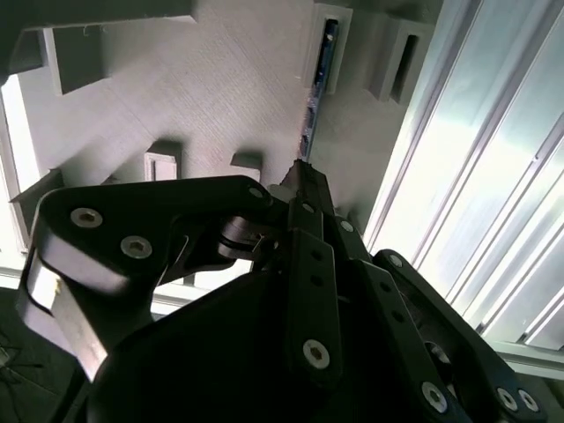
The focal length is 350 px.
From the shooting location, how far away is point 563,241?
236 millimetres

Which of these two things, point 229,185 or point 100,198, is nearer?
point 100,198

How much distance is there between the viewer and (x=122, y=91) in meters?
0.185

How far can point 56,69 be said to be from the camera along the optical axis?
0.143 m

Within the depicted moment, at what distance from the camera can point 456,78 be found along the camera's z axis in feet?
0.603

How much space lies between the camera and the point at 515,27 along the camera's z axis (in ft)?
0.560

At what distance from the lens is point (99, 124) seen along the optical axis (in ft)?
0.641

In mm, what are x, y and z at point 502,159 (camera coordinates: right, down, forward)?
(132, -30, 206)

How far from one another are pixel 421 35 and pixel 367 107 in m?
0.047

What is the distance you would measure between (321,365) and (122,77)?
17.8 centimetres

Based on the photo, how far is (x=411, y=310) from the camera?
0.112 meters

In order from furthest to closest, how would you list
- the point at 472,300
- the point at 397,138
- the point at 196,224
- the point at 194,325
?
the point at 472,300
the point at 397,138
the point at 196,224
the point at 194,325

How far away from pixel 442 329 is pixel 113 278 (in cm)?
9.0

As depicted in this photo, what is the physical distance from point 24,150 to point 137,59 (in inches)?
3.93

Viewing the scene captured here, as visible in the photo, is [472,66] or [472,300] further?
[472,300]

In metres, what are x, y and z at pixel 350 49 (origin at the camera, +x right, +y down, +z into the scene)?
(0.035, -0.079, 0.173)

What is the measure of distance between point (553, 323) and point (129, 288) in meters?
0.332

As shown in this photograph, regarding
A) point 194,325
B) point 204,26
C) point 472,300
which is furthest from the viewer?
point 472,300

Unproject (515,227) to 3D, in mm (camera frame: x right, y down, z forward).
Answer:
(157, 13, 231)

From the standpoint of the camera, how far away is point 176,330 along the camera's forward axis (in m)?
0.066

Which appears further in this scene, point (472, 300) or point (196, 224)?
point (472, 300)

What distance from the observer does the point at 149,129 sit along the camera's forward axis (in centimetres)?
19.6

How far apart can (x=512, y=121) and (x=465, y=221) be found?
68 millimetres
